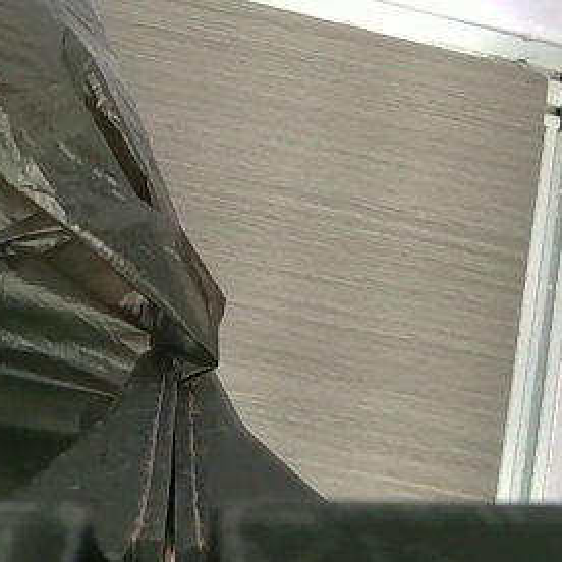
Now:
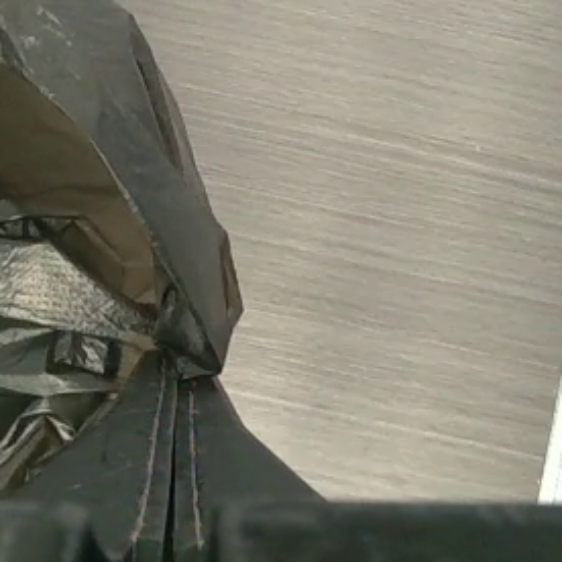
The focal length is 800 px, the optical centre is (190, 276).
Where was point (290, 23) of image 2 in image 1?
[252, 104]
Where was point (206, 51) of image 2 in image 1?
[176, 129]
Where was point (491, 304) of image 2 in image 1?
[440, 357]
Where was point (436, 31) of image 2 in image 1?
[383, 112]
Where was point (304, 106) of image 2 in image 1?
[266, 178]
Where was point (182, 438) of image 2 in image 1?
on the gripper
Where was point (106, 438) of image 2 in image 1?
on the gripper
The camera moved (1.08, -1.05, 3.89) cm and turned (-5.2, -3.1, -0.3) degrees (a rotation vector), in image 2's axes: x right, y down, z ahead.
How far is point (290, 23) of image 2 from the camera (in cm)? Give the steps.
Same point in image 1: (252, 104)
Lens distortion: small
Without the rotation = (252, 104) rotated by (5.2, 3.1, 0.3) degrees = (299, 26)
Parallax in x = 299 - 290 = 9 px, too small to triangulate
Depth ≈ 53.0 cm
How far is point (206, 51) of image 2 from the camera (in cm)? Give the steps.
Same point in image 1: (176, 129)
Lens distortion: small
Without the rotation = (176, 129) rotated by (5.2, 3.1, 0.3) degrees = (220, 52)
Parallax in x = 220 - 206 = 14 px
Pixels from centre = 220 - 190 = 30 px
Depth = (focal length × move right - pixels from centre × move ahead) / parallax = (800 × 1.08 - 30 × 3.89) / 14 = (864 - 116.7) / 14 = 747.3 / 14 = 53.4 cm
